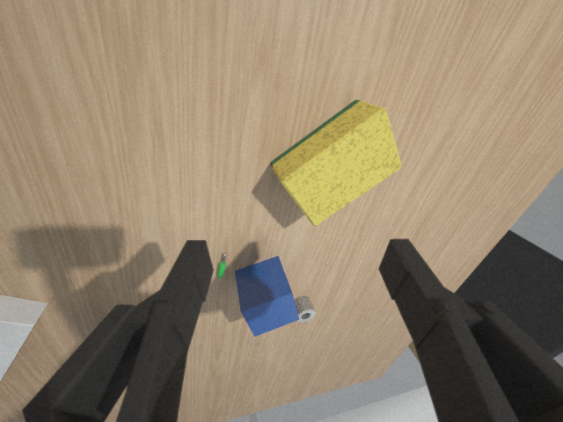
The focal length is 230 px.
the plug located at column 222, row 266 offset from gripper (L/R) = 7 centimeters left
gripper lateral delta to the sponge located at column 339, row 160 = 4 centimeters right
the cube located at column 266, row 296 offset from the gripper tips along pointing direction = 5 centimeters
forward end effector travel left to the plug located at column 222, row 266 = 8 centimeters
